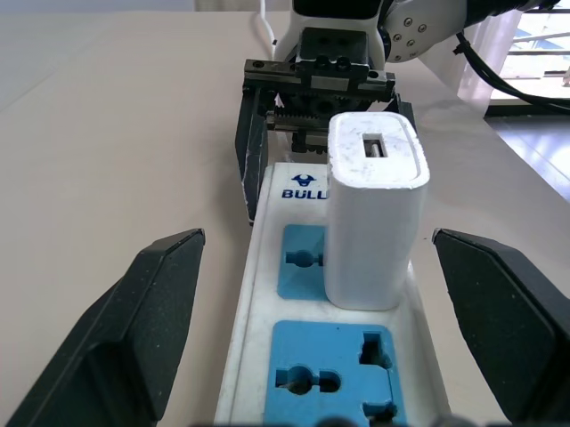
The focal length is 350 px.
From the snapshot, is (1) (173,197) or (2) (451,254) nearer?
(2) (451,254)

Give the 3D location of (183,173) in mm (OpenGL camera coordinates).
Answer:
(-63, 25, -217)

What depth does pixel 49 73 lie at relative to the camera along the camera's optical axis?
349mm

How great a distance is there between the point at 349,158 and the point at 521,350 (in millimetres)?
55

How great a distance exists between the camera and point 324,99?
181mm

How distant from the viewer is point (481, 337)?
0.257ft

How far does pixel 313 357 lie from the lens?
0.303 feet

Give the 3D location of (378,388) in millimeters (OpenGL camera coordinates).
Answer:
(23, -43, -86)

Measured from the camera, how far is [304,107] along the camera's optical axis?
0.615ft

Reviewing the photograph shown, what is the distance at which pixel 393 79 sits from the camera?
0.173 m

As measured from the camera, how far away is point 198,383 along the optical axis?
0.399 ft

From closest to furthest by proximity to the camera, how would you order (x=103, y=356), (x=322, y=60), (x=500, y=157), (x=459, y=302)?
(x=103, y=356) → (x=459, y=302) → (x=322, y=60) → (x=500, y=157)

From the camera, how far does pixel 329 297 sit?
0.108 meters

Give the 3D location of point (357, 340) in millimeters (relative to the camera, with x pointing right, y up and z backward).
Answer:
(20, -35, -96)

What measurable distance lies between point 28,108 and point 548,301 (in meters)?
0.358

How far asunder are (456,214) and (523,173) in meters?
0.069

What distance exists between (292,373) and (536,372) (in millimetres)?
54

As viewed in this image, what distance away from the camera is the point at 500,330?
0.235 feet

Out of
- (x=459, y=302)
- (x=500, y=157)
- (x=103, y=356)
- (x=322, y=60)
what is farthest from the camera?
(x=500, y=157)

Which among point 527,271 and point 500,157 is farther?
point 500,157

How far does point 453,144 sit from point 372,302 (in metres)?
0.193

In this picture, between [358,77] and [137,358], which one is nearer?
[137,358]
